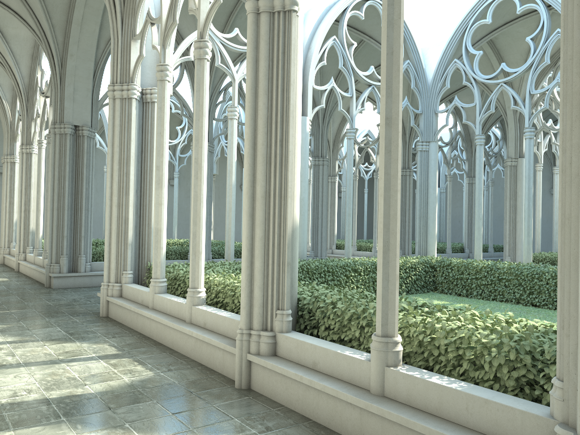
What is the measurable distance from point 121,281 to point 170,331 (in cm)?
250

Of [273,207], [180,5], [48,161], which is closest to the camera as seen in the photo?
[273,207]

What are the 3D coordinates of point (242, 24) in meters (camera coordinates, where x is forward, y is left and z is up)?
(14.19, 1.34, 5.46)

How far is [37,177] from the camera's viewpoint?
15.0m

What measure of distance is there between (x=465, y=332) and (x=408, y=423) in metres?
0.87

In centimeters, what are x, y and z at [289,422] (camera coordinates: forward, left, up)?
(421, 1, -172)

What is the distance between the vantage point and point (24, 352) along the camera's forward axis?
6.24 metres

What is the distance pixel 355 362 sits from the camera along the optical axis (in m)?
4.10

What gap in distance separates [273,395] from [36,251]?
12.6 meters

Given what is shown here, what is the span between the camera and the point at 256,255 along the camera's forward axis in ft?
16.7

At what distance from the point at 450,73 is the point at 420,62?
854 millimetres

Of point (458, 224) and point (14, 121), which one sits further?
point (458, 224)

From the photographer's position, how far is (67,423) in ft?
13.4

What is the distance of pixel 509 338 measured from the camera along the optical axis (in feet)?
11.6

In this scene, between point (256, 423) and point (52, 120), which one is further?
point (52, 120)

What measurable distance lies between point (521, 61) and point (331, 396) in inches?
587

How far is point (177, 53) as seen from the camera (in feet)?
31.1

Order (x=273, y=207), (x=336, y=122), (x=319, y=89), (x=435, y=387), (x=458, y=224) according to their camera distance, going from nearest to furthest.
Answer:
(x=435, y=387) < (x=273, y=207) < (x=319, y=89) < (x=336, y=122) < (x=458, y=224)

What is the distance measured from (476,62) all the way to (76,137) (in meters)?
10.4

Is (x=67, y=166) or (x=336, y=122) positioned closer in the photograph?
(x=67, y=166)

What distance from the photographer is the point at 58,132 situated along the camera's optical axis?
12476mm

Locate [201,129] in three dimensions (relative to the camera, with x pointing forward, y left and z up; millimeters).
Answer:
(6586, 1162, 1147)

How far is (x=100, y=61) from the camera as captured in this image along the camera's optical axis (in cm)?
1292
